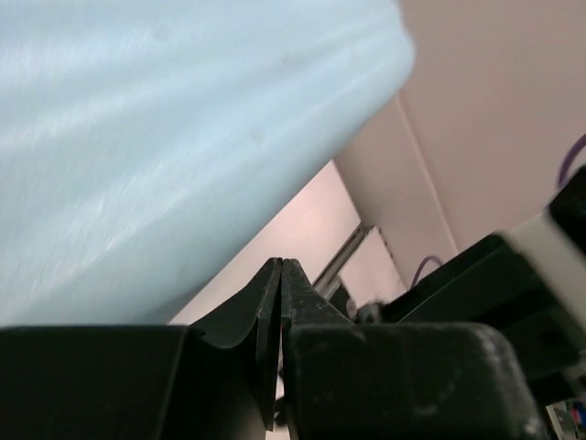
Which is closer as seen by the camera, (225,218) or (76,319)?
(76,319)

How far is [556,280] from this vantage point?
16.0cm

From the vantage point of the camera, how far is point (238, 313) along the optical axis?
8.6cm

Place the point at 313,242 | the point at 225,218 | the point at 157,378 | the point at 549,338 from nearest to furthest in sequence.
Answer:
the point at 157,378, the point at 225,218, the point at 549,338, the point at 313,242

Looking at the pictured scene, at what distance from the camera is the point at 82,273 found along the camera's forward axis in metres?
0.079

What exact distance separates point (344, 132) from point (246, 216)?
0.085 metres

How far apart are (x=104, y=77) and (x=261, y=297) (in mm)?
70

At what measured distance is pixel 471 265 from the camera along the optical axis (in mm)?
169

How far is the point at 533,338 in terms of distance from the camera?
15.1 centimetres

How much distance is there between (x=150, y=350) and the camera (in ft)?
0.108

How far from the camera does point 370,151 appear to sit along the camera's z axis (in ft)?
2.201

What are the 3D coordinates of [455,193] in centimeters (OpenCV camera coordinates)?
(28.2, -5.5, 62.9)

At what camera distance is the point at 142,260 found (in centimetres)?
8.9

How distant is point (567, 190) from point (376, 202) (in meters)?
0.553

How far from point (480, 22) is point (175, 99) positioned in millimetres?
571

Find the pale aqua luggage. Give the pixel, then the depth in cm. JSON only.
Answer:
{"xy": [174, 137], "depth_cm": 10.2}

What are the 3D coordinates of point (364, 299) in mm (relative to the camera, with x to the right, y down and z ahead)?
(120, 128, 620)

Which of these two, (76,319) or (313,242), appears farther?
(313,242)
